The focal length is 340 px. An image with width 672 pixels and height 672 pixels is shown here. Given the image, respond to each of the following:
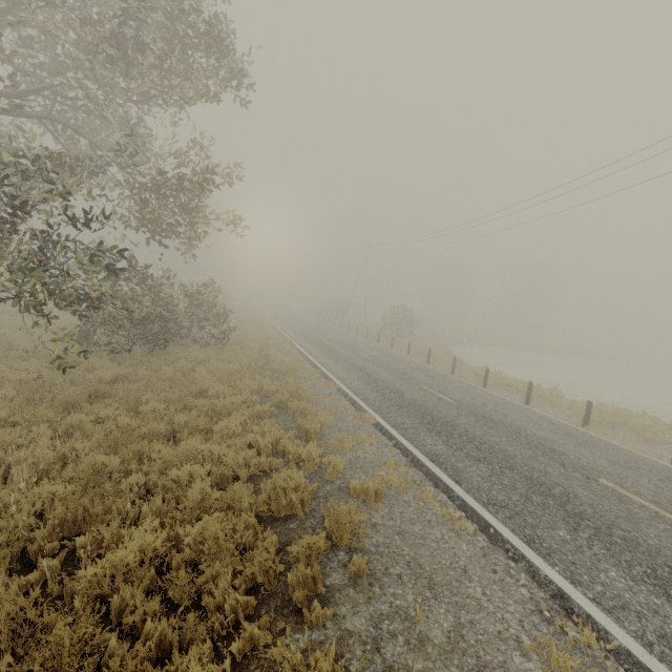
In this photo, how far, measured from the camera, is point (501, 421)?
1081cm

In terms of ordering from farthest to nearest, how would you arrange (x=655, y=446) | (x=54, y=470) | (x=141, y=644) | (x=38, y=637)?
1. (x=655, y=446)
2. (x=54, y=470)
3. (x=38, y=637)
4. (x=141, y=644)

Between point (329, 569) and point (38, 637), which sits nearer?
point (38, 637)

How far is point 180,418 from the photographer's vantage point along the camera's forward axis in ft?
26.0

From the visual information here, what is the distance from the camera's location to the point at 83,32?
776 cm

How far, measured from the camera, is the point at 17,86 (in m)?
9.78

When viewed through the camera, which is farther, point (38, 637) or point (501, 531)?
point (501, 531)

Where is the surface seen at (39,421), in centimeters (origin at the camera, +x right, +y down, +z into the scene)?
(-614, 177, 695)

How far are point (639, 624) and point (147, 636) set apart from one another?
5.57m

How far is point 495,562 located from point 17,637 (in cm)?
568

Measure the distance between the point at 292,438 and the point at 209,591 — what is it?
3794 mm

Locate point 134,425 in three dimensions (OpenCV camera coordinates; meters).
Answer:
(-4.41, 1.97, 7.36)

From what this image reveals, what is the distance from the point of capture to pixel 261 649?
11.4 feet

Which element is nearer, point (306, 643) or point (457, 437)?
point (306, 643)

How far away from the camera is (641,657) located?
363cm

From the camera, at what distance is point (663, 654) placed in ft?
12.0

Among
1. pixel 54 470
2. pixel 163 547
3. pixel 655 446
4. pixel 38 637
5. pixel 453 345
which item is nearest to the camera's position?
pixel 38 637

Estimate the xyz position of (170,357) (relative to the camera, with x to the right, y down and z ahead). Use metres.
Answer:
(-6.83, 0.89, 13.88)

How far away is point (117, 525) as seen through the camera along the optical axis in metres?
4.55

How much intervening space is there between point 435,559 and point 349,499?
1.72 meters

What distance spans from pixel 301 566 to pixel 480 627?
2186mm
